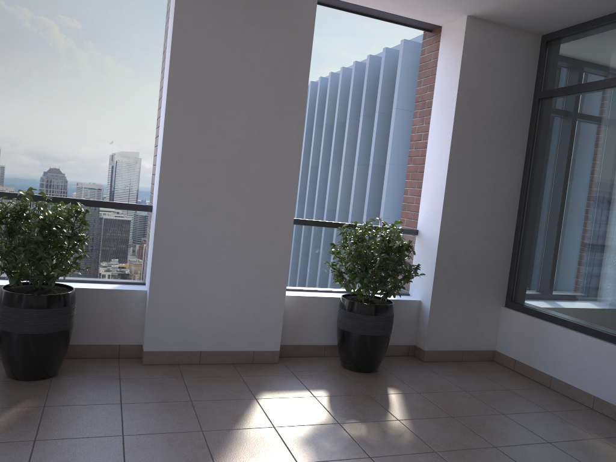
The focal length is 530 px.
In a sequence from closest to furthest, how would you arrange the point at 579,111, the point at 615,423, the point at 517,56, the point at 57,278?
the point at 57,278 < the point at 615,423 < the point at 579,111 < the point at 517,56

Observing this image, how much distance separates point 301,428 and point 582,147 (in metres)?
3.04

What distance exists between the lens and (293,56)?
12.7 ft

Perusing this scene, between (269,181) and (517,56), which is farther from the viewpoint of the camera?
(517,56)

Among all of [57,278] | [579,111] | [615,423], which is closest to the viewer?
[57,278]

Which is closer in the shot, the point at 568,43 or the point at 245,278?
the point at 245,278

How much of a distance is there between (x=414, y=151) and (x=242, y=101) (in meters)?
1.87

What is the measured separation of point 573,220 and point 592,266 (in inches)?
15.8

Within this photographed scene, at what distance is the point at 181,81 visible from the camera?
3629mm

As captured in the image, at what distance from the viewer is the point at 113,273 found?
3.93 m

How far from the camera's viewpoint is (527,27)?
4.47 metres

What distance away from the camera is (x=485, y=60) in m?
4.46

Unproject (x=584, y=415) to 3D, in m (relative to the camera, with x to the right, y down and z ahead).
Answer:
(1.91, 1.28, 3.69)

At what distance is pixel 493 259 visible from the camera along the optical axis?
4.70 meters

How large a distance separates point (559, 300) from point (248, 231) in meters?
2.53

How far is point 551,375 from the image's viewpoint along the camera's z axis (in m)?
4.21

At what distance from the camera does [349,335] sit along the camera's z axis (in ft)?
13.2

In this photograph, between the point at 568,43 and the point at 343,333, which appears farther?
the point at 568,43

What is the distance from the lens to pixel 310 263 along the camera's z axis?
4.47 meters

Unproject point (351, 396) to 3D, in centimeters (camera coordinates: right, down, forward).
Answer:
(29, 111, 358)

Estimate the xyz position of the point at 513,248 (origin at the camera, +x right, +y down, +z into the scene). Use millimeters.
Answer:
(1831, 153, 4755)

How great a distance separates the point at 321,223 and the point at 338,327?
2.87ft

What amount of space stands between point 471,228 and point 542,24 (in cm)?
176
